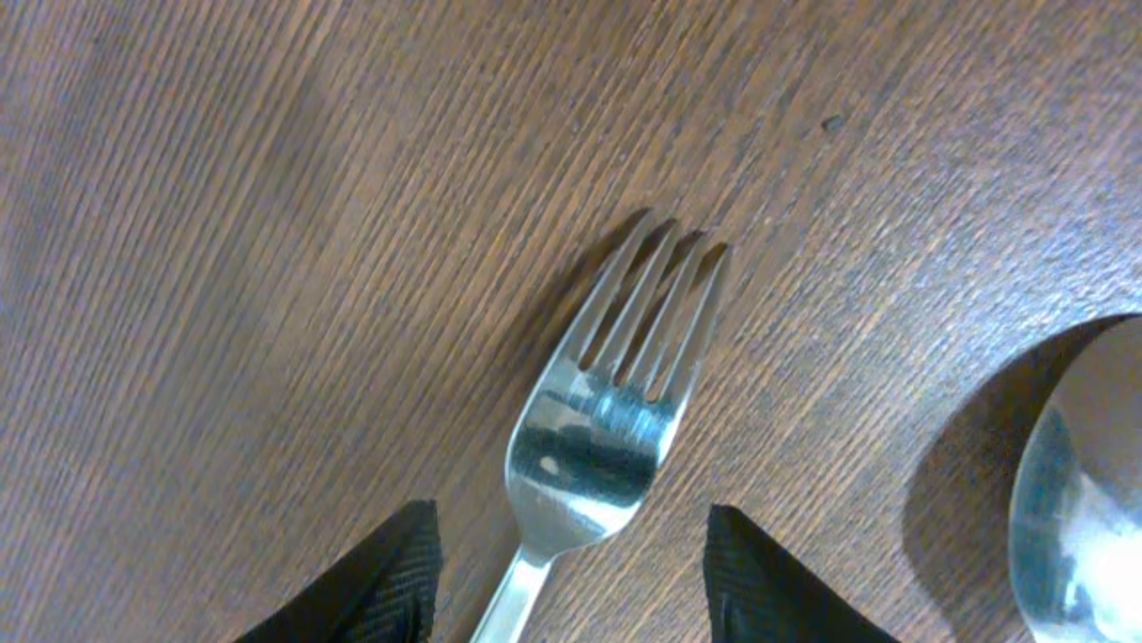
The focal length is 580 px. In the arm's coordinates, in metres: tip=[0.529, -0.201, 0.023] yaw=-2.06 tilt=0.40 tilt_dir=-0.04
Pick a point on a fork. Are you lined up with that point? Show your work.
Fork: pixel (593, 436)
Going straight down, the gripper lands at: (586, 484)
Error right in the picture ~ 0.002 m
Error up in the picture ~ 0.010 m
Picture right, in the arm's axes = (cos(yaw), sin(yaw)) = (cos(-2.06), sin(-2.06)) = (-0.470, -0.883)
Picture up, in the arm's axes = (-sin(yaw), cos(yaw)) = (0.883, -0.470)
Move = error right * picture right + error up * picture up = 0.002 * (-0.470, -0.883) + 0.010 * (0.883, -0.470) = (0.008, -0.006) m
New position = tip + move = (0.529, -0.201) + (0.008, -0.006) = (0.537, -0.207) m
Length of the move = sqrt(0.008**2 + (-0.006)**2) = 0.010 m
Lined up (within 0.02 m)? 0.010 < 0.02, so yes
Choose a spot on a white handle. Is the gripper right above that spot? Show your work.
White handle: pixel (513, 601)
Going straight down, the gripper lands at: (586, 484)
Error right in the picture ~ -0.017 m
Error up in the picture ~ -0.030 m
Picture right, in the arm's axes = (cos(yaw), sin(yaw)) = (cos(-2.06), sin(-2.06)) = (-0.470, -0.883)
Picture up, in the arm's axes = (-sin(yaw), cos(yaw)) = (0.883, -0.470)
Move = error right * picture right + error up * picture up = -0.017 * (-0.470, -0.883) + (-0.030) * (0.883, -0.470) = (-0.018, 0.029) m
New position = tip + move = (0.529, -0.201) + (-0.018, 0.029) = (0.511, -0.172) m
Length of the move = sqrt((-0.018)**2 + 0.029**2) = 0.034 m
Lined up (within 0.02 m)? 0.034 >= 0.02, so no
